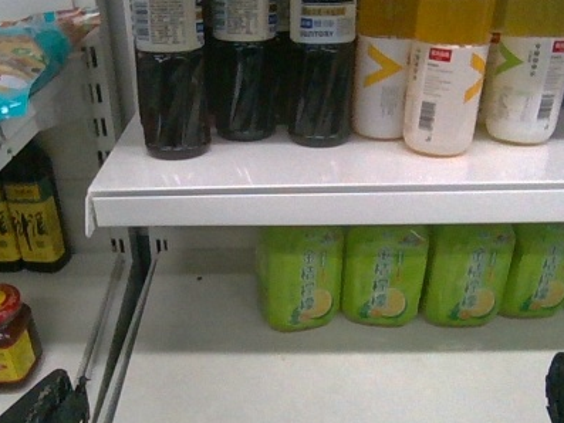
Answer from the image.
[request] Is point <487, 7> or point <39, 405> the nearer one?
[reply] Point <39, 405>
[request] What's the depth of point <145, 209> in this frame?
[reply] Roughly 19.4 inches
[request] Give the depth of point <422, 317> relative to the camera.
[reply] Roughly 29.5 inches
[request] Between point <141, 168> and point <230, 330>, which is at greater depth?
[reply] Point <230, 330>
[request] distance from camera to point <533, 247>?
[reply] Roughly 27.3 inches
